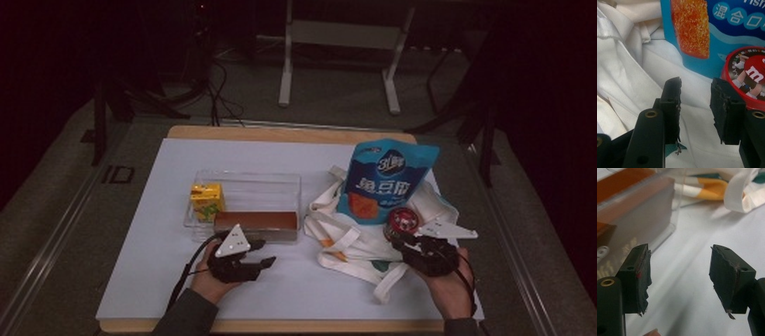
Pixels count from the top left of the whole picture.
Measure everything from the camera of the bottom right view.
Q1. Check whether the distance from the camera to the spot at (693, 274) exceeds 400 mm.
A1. no

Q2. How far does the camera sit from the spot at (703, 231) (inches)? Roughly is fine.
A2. 7 in.

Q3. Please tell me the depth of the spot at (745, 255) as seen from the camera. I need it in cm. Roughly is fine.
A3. That's 18 cm.

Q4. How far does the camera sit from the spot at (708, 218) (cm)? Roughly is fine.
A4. 21 cm.

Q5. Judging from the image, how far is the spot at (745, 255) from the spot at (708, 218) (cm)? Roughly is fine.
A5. About 7 cm, straight-line.

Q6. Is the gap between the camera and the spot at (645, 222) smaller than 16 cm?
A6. yes

